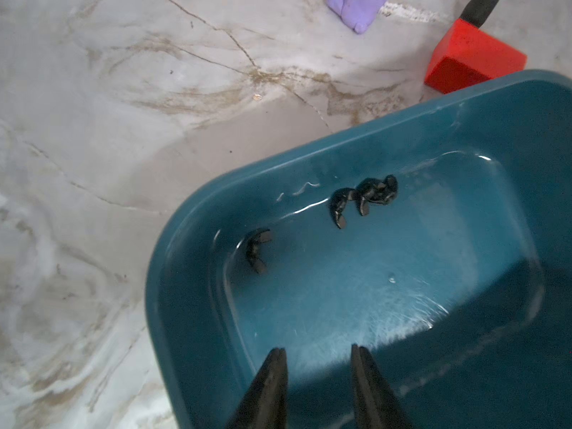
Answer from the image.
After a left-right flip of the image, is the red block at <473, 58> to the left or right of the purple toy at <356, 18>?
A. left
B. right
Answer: A
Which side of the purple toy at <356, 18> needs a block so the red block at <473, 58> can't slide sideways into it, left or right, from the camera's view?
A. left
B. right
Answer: B
